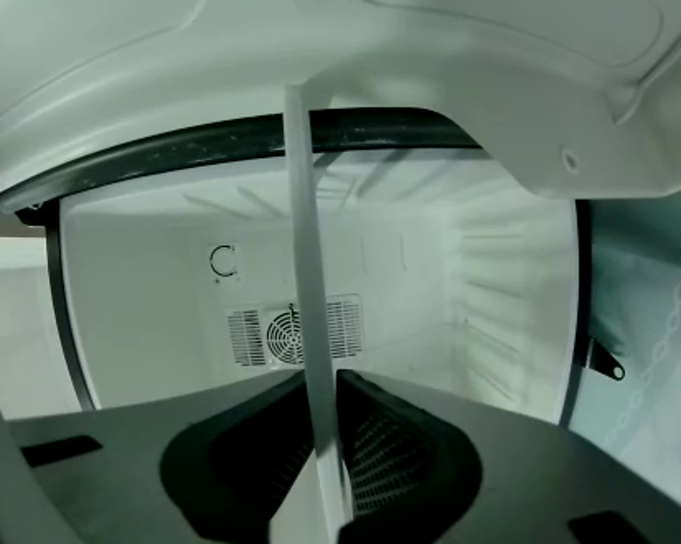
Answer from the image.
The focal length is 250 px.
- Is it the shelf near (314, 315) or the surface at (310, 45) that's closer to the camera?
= surface at (310, 45)
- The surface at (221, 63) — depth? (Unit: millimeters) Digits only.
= 54
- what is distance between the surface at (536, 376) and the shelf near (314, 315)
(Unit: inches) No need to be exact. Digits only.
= 11
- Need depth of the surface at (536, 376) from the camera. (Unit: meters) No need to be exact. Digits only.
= 0.22
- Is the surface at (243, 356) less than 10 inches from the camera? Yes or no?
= No.
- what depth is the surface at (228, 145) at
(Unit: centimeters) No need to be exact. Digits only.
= 9
